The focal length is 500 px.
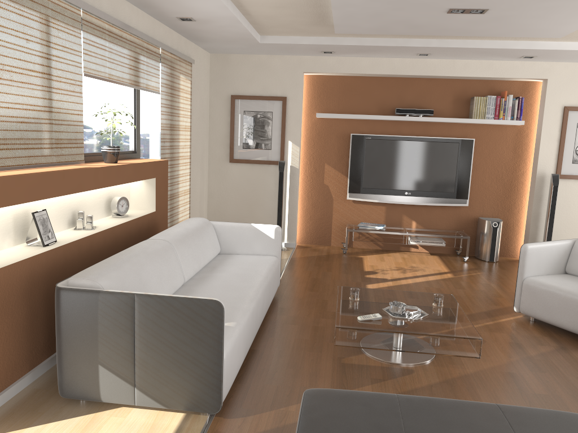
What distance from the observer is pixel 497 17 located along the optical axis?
13.5ft

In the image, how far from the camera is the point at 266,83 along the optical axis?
650cm

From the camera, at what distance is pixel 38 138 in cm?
299

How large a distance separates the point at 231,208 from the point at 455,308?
3.84 metres

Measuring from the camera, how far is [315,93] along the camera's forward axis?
669 cm

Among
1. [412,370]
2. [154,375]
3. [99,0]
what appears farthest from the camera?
[99,0]

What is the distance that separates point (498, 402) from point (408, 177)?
407 cm

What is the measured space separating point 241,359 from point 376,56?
14.8ft

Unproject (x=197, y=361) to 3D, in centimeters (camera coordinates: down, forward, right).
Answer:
(73, 252, -46)

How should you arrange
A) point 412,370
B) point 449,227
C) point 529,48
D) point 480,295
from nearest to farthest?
point 412,370 → point 480,295 → point 529,48 → point 449,227

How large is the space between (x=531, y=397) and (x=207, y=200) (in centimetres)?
480

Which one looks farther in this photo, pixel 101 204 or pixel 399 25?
pixel 399 25

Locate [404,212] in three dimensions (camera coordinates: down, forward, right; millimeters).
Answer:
(-57, 6794, 1567)

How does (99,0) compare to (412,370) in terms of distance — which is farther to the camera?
(99,0)

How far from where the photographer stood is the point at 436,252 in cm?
682

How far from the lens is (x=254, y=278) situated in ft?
12.7

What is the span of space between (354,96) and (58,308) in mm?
5007

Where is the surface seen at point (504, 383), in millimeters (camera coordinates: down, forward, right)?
(1047, 3143, 1356)

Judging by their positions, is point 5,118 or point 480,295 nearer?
point 5,118

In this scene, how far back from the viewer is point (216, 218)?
270 inches

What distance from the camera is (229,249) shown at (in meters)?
4.69

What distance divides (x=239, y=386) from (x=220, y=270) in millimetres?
1283

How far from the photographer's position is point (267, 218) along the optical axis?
6771mm
